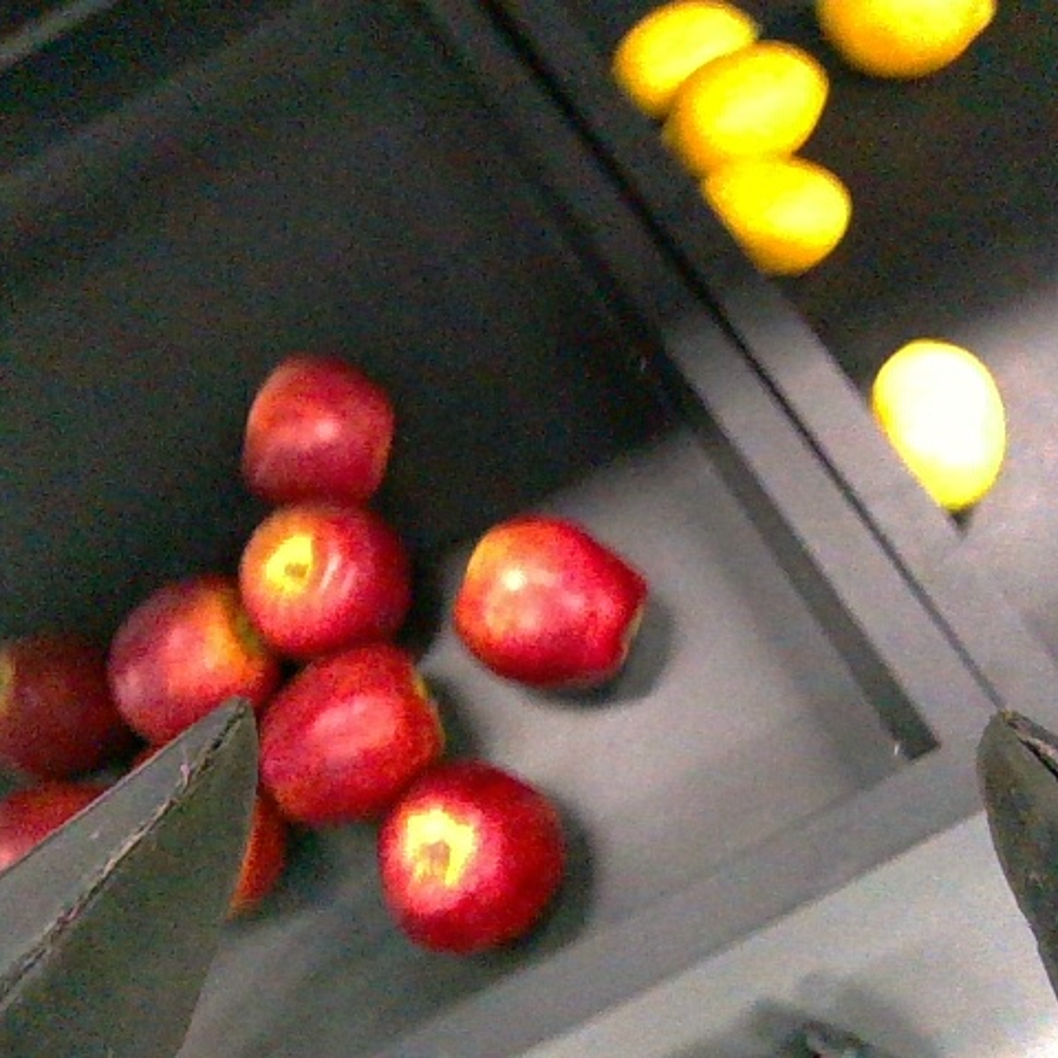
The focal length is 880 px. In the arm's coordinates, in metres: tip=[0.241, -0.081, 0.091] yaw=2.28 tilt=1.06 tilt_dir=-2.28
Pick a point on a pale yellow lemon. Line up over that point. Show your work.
Pale yellow lemon: pixel (940, 419)
Where the gripper would land: (738, 935)
Offset right in the image ≈ 0.103 m
Offset up in the image ≈ 0.201 m
Image right, in the arm's axes = (cos(yaw), sin(yaw)) = (cos(2.28), sin(2.28)) = (-0.651, 0.759)
Image up, in the arm's axes = (-sin(yaw), cos(yaw)) = (-0.759, -0.651)
Move = offset right * image right + offset up * image up = 0.103 * (-0.651, 0.759) + 0.201 * (-0.759, -0.651) = (-0.220, -0.053) m
Goal = tip + move = (0.241, -0.081) + (-0.220, -0.053) = (0.021, -0.134) m
Length of the move = sqrt((-0.220)^2 + (-0.053)^2) = 0.226 m
Lined up to begin with (within 0.02 m)? 0.226 >= 0.02, so no
